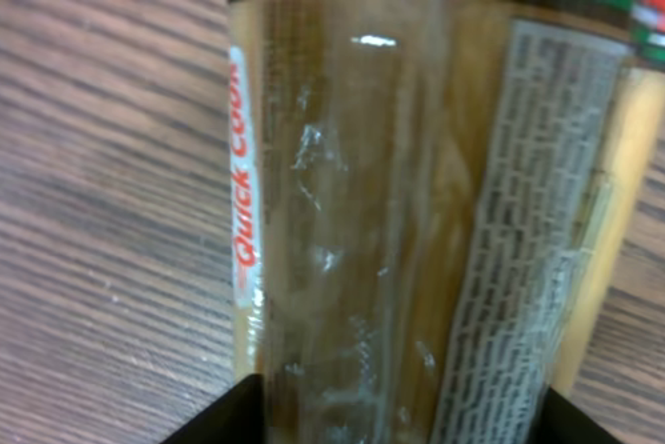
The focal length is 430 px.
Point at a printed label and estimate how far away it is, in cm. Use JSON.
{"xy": [239, 120], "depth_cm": 9.0}
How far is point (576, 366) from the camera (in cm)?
10.4
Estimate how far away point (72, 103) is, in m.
0.095
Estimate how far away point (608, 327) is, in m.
0.100
